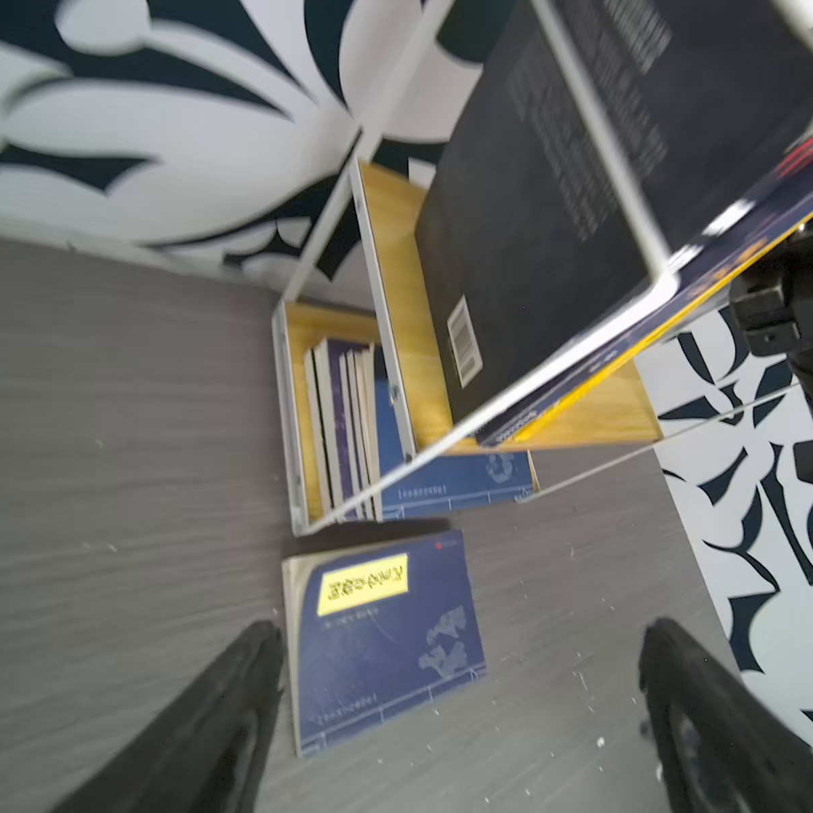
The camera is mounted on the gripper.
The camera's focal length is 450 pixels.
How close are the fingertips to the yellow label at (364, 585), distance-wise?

About 322 mm

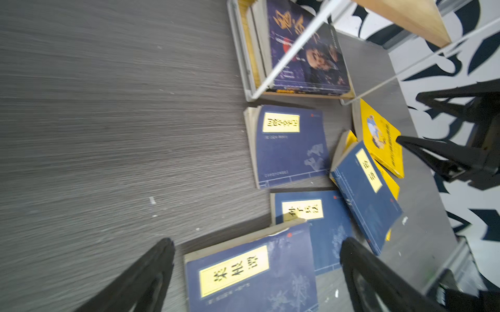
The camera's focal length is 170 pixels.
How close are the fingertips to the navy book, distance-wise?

About 174 mm

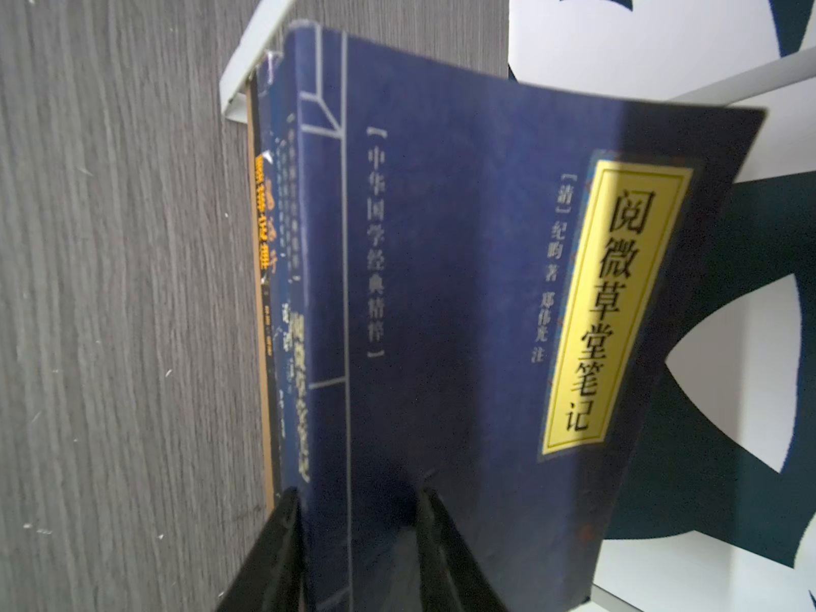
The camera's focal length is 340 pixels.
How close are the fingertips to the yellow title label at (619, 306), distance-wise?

About 98 mm

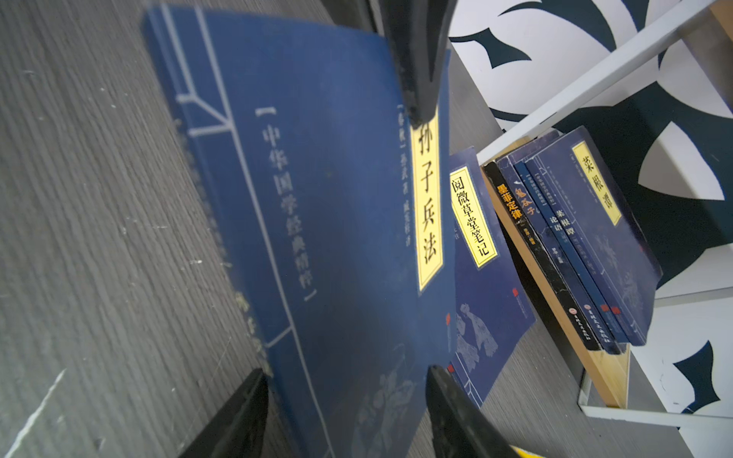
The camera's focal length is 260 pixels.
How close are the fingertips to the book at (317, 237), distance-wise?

About 53 mm

